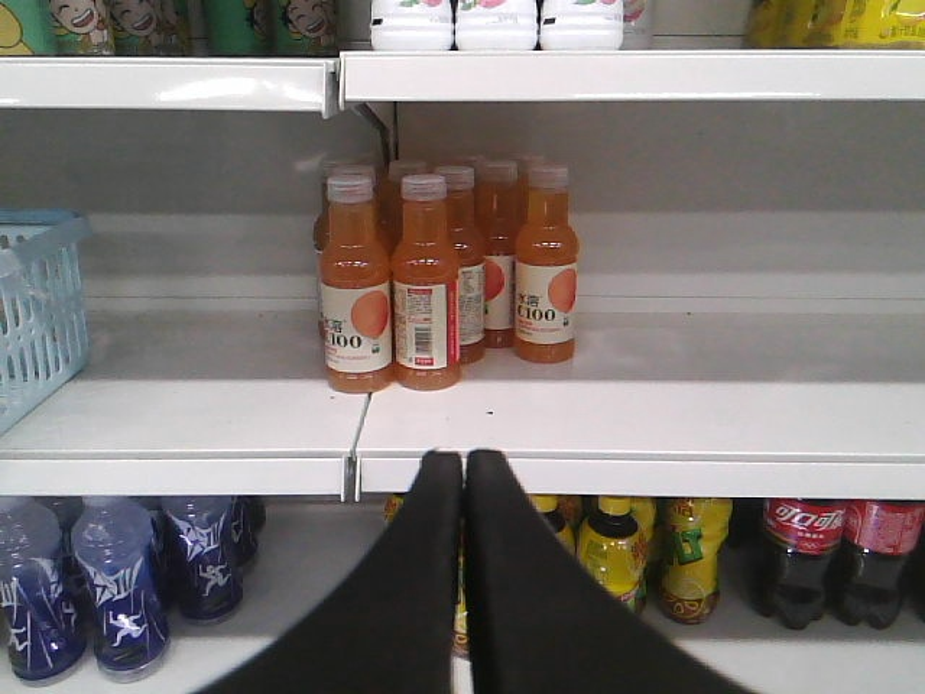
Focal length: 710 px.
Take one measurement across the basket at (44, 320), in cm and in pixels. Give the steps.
Real span ≈ 18.6 cm
Endpoints: (44, 210), (44, 398)
Apparent span = 398 − 210 = 188 px
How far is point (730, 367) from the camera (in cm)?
72.5
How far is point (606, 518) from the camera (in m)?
0.68
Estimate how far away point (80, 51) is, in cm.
56.2
